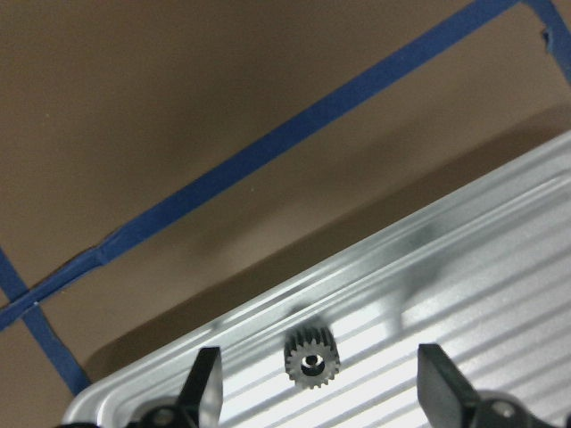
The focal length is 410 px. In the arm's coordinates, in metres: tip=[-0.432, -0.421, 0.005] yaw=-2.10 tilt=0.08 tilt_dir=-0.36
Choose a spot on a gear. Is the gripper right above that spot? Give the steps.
Gear: pixel (310, 352)
Going straight down, the gripper lands at: (317, 363)
Gap right in the picture ≈ -0.003 m
Gap up in the picture ≈ 0.005 m
Picture right, in the arm's axes = (cos(yaw), sin(yaw)) = (cos(-2.10), sin(-2.10)) = (-0.505, -0.863)
Picture up, in the arm's axes = (-sin(yaw), cos(yaw)) = (0.863, -0.505)
Move = gap right * picture right + gap up * picture up = -0.003 * (-0.505, -0.863) + 0.005 * (0.863, -0.505) = (0.006, 0.000) m
New position = tip + move = (-0.432, -0.421) + (0.006, 0.000) = (-0.426, -0.421) m
Distance to move = sqrt(0.006^2 + 0.000^2) = 0.006 m
Lined up (within 0.02 m)? 0.006 < 0.02, so yes
